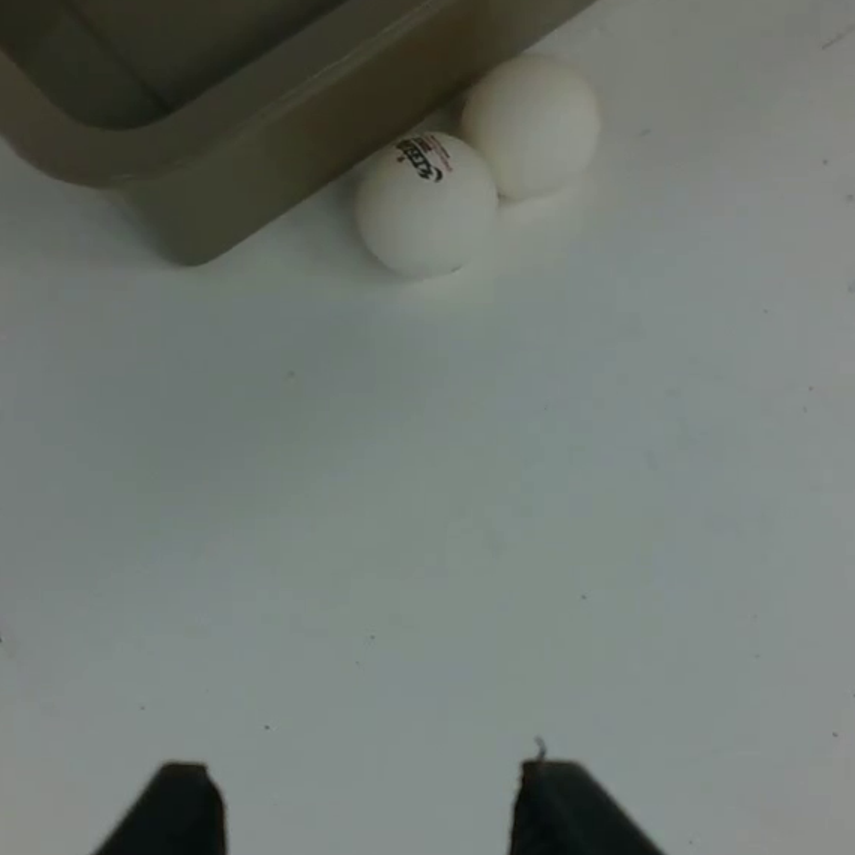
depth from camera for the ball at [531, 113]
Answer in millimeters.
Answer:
383 millimeters.
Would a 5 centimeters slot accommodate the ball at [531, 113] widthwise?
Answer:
Yes.
